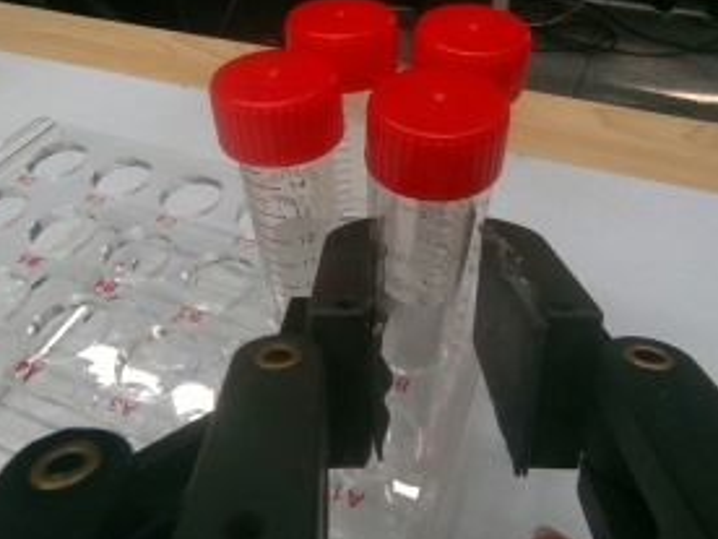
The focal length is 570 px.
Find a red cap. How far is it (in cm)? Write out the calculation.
Pixel: (277, 105)
Edge pixels: (214, 119), (339, 96)
Size in the image = sqrt((339 - 214)^2 + (119 - 96)^2) = 127 px
Physical size ≈ 2.0 cm
Distance = focal length * physical size / size in the image = 570 * 2.0 / 127 = 9.0 cm
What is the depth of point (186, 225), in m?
0.15
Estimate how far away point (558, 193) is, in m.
0.26
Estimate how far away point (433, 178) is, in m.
0.07
